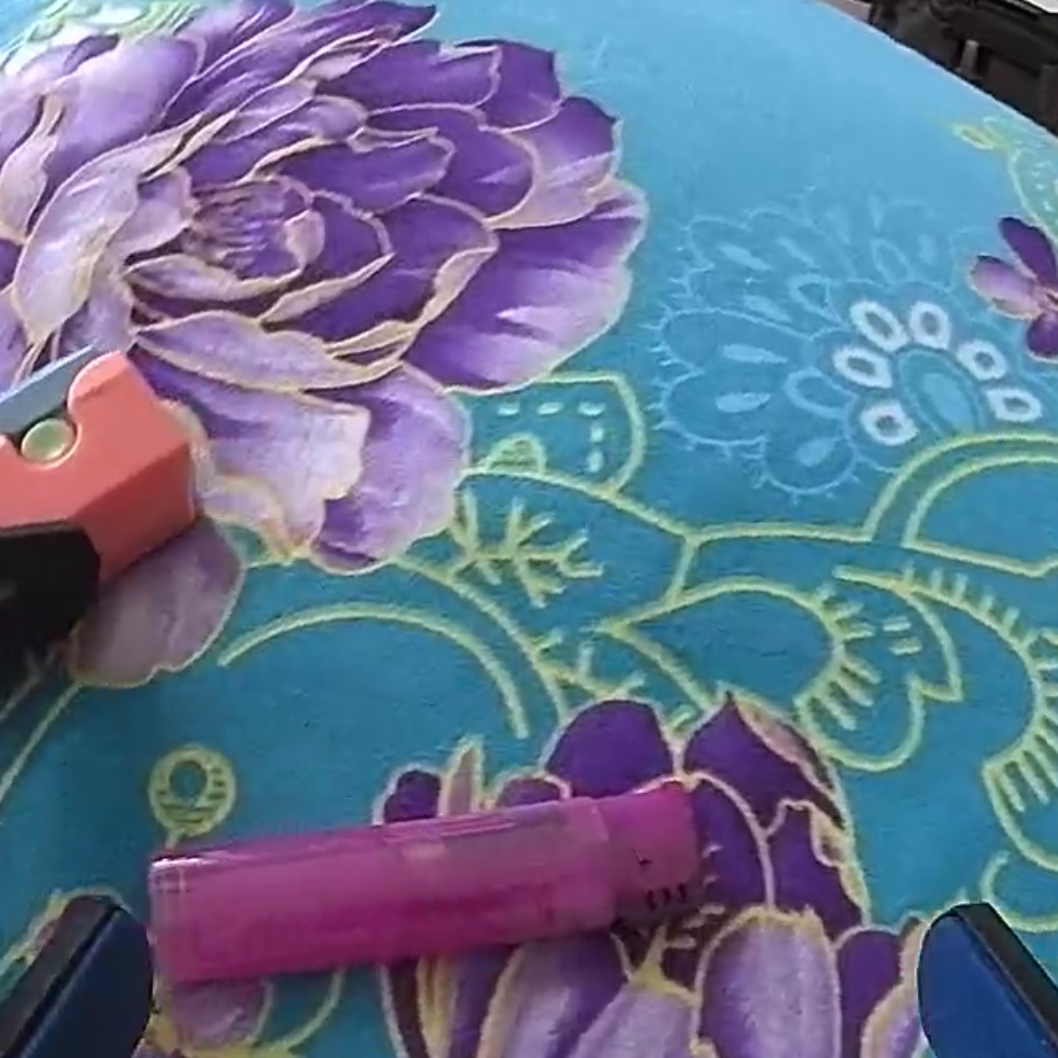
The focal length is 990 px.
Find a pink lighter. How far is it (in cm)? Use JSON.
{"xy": [483, 880], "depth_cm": 13.6}
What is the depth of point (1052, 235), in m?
0.211
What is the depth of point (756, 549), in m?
0.169
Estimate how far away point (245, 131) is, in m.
0.214
